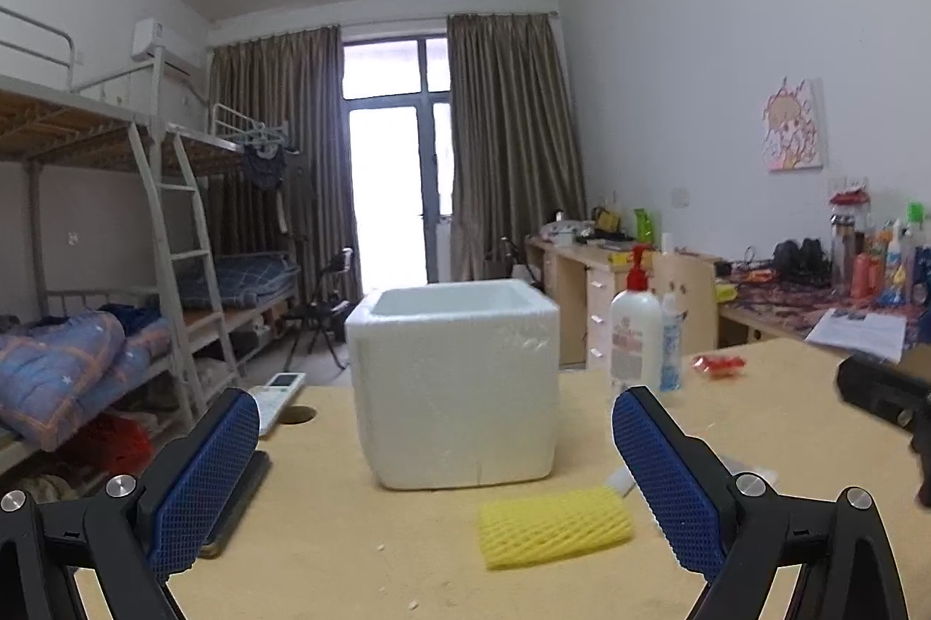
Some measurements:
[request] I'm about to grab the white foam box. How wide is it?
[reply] 166 mm
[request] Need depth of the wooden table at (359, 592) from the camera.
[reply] 230 mm
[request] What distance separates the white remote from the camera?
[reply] 549 mm
